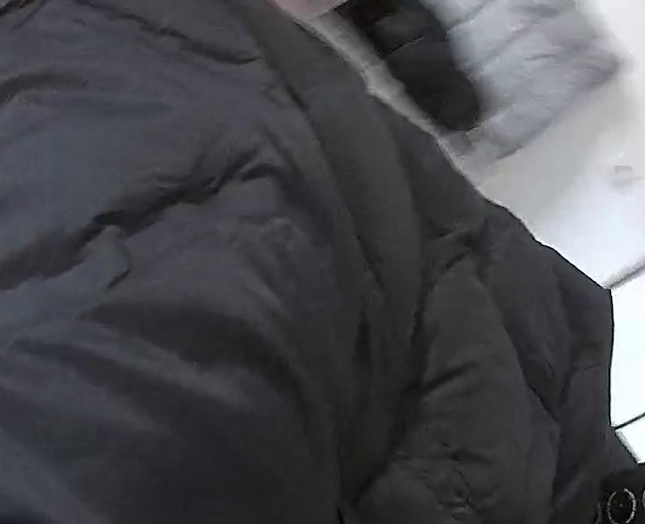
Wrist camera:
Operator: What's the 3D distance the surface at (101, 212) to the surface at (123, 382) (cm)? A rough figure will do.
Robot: approximately 3 cm
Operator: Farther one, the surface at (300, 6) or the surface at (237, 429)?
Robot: the surface at (300, 6)
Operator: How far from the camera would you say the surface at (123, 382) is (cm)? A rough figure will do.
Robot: approximately 8 cm
